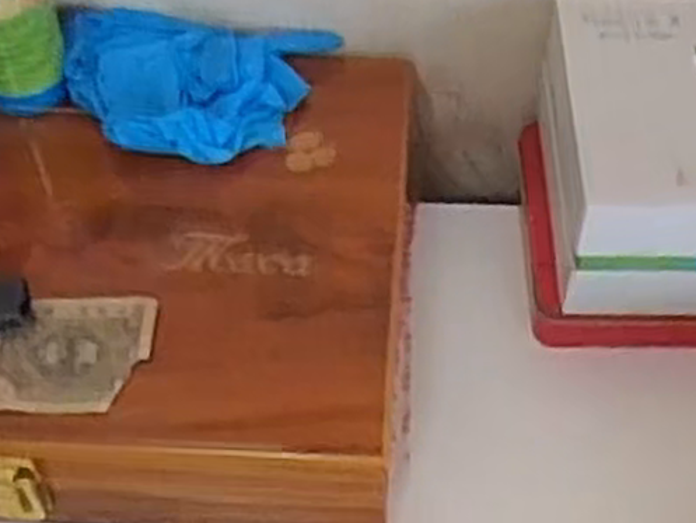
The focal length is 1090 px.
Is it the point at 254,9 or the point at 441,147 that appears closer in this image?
the point at 254,9

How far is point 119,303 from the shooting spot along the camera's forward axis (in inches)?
16.78

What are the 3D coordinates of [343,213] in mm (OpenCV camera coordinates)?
(-2, -20, 454)

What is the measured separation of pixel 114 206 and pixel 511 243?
0.613 feet

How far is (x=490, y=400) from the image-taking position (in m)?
0.48

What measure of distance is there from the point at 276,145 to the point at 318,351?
0.362ft

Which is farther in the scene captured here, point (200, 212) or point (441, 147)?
point (441, 147)

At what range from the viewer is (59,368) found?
41.0 centimetres

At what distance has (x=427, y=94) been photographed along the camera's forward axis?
21.54 inches

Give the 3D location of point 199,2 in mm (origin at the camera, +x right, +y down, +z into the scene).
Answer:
(-69, -120, 505)

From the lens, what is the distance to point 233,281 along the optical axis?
17.13 inches

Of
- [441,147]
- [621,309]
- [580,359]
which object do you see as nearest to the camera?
[621,309]

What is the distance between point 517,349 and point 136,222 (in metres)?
0.18

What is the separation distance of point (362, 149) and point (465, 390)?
11.6cm

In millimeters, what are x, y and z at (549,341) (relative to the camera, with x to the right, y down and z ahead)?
(92, 37, 495)

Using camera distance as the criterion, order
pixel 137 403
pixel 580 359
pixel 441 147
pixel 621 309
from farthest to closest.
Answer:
pixel 441 147, pixel 580 359, pixel 621 309, pixel 137 403

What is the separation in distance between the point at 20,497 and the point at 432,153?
0.28 m

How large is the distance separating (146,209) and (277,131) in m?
0.07

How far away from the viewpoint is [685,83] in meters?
0.45

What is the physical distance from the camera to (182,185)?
47.0 cm

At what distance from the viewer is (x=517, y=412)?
48.1cm

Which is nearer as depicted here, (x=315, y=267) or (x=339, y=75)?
(x=315, y=267)

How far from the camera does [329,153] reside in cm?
47.8
